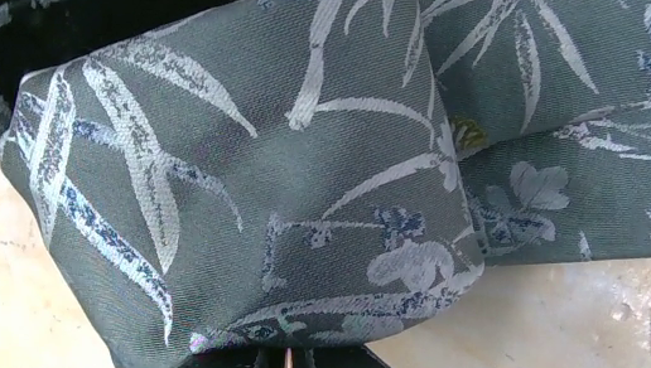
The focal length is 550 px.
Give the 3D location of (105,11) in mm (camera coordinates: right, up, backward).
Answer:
(-41, 32, -101)

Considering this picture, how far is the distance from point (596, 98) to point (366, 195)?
0.183 ft

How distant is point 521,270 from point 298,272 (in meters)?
0.067

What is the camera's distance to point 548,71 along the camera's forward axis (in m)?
0.110

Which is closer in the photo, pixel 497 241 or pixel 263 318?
pixel 263 318

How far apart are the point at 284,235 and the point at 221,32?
0.100 feet

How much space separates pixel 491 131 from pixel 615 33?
0.029 m

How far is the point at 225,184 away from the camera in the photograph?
0.261 ft

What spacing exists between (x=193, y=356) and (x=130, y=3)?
0.215 ft

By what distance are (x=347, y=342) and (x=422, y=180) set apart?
0.029 m

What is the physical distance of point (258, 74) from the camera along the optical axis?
0.078 metres

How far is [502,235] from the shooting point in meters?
0.122

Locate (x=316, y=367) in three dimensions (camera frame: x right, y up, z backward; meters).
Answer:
(-0.002, -0.028, -0.083)

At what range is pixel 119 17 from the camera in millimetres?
102

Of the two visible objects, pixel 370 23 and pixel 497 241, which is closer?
pixel 370 23

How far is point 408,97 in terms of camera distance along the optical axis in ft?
0.291

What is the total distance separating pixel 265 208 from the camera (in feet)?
0.264

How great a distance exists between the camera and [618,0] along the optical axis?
106 mm

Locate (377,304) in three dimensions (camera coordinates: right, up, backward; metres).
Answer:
(0.008, -0.020, -0.089)

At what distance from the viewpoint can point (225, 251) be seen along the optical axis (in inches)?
3.18

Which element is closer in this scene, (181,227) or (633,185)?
(181,227)
